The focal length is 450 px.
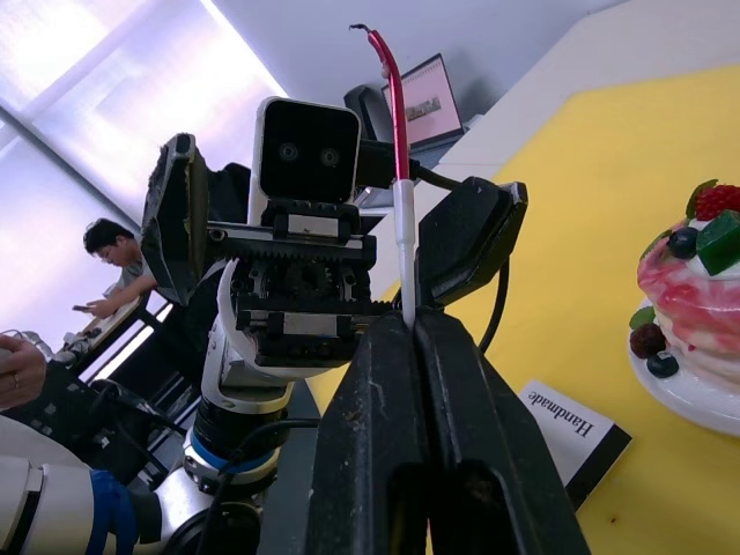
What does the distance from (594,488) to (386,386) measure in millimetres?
221

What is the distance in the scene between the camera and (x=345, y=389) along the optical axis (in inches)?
2.82

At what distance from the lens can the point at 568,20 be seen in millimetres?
847

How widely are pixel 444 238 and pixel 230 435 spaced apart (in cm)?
24.0

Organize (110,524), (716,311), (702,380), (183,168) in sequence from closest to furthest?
(183,168) → (716,311) → (702,380) → (110,524)

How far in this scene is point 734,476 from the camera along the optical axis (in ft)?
0.647

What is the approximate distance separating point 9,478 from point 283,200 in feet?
0.747

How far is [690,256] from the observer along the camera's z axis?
202 millimetres

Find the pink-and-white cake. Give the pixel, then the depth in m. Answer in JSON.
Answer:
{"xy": [694, 296], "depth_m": 0.196}

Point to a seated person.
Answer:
[133,281]

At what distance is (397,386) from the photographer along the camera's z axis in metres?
0.067

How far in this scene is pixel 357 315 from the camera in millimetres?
166

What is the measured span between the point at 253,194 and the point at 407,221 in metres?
0.107

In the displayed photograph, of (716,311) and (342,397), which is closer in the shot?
(342,397)

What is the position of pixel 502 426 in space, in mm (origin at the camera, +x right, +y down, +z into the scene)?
(19, 22, 63)

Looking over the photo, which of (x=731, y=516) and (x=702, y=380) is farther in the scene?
(x=702, y=380)

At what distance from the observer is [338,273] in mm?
177

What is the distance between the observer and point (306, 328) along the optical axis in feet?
0.518

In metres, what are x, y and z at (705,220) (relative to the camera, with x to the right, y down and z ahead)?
(0.151, -0.024, 0.200)
